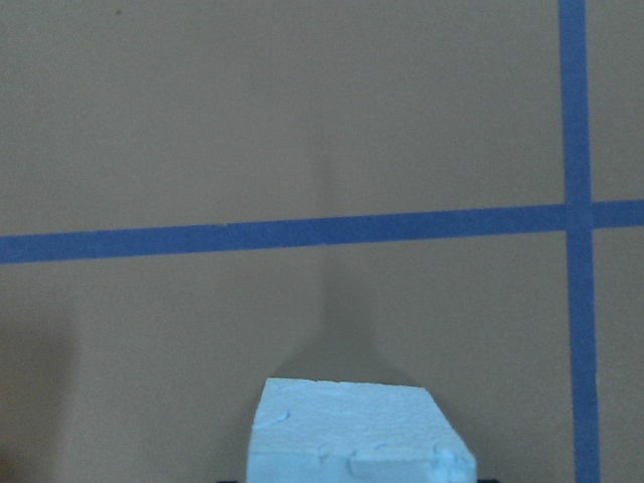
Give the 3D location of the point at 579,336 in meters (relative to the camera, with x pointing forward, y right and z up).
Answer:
(0.177, 0.098, -0.035)

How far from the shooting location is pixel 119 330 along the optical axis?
0.17 metres

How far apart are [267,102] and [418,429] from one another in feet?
0.39

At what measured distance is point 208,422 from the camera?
0.17 m

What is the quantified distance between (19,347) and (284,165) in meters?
0.12

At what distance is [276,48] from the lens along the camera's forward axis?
6.63 inches

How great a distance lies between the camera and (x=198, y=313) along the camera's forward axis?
6.77 inches

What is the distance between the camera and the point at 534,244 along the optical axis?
17.5 centimetres

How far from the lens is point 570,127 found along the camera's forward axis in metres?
0.17

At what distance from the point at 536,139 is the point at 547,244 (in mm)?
39

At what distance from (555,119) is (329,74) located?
86mm

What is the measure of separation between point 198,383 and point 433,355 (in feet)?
0.29

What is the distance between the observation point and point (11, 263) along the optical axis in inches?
6.64

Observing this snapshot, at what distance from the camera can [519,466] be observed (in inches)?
7.04

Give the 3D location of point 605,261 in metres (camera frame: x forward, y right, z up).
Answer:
(0.176, 0.107, -0.007)

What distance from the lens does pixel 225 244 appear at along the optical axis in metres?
0.17

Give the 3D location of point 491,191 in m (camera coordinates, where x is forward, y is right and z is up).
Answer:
(0.174, 0.063, 0.019)

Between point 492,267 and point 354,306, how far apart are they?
5.4 centimetres
